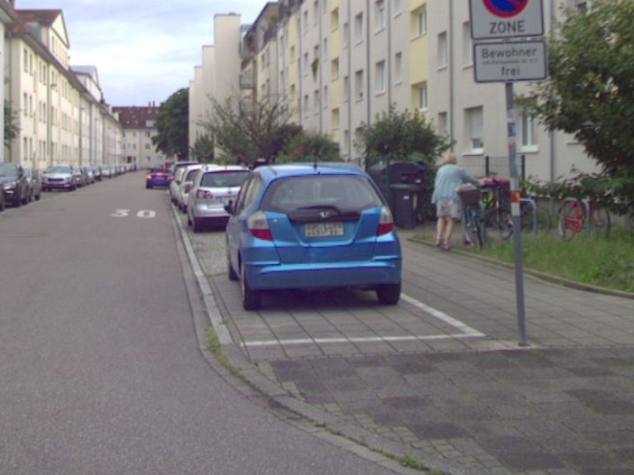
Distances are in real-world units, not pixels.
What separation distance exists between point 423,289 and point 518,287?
1139 mm

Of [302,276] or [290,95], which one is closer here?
[302,276]

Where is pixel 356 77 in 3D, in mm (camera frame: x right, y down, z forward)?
(1903, -7768, 45190)

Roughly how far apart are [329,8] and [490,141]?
25627mm

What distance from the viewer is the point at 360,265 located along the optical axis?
9.23 meters

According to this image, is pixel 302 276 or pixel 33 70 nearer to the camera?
pixel 302 276

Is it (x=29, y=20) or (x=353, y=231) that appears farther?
(x=29, y=20)

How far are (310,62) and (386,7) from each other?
1927 cm

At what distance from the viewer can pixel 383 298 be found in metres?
9.85

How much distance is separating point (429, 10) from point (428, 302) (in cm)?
2443

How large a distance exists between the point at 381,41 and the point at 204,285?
2942cm

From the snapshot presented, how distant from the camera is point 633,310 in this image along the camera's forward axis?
9584mm

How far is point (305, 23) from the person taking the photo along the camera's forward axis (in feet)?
198

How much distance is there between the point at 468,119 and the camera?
2982 cm

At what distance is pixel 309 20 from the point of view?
189ft

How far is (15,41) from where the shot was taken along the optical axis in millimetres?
58427

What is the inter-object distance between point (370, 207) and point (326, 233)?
653mm

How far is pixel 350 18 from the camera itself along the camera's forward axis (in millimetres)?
45795

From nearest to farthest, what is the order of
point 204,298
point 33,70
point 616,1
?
point 204,298 → point 616,1 → point 33,70

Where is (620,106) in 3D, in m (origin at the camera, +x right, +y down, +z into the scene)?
(4.04, -1.75, 12.77)

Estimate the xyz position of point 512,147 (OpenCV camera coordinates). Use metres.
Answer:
(5.36, -2.48, 26.04)

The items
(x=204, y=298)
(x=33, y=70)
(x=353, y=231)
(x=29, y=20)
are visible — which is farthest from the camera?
(x=29, y=20)

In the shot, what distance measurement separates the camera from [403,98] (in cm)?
3673
